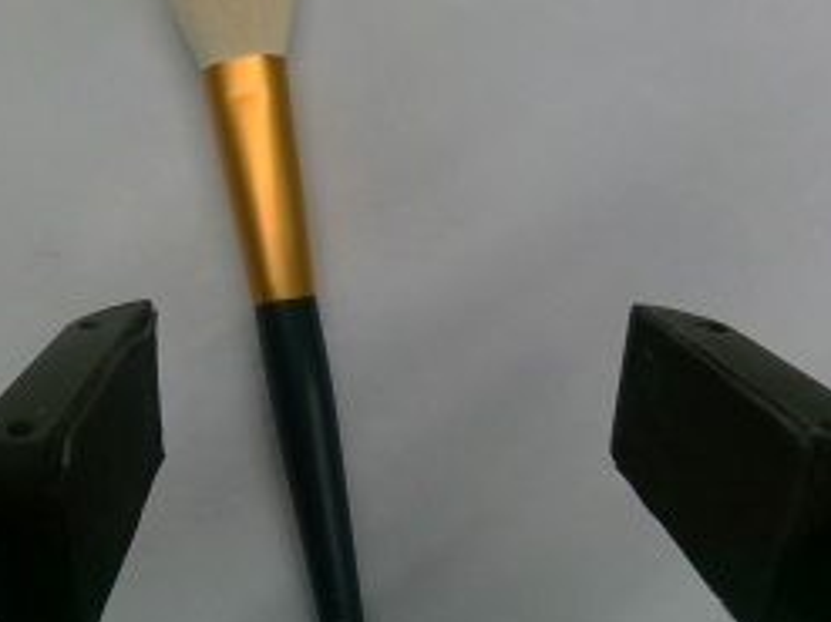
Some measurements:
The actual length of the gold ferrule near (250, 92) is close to 5 centimetres.
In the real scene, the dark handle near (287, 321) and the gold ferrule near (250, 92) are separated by 4 centimetres, point to point.
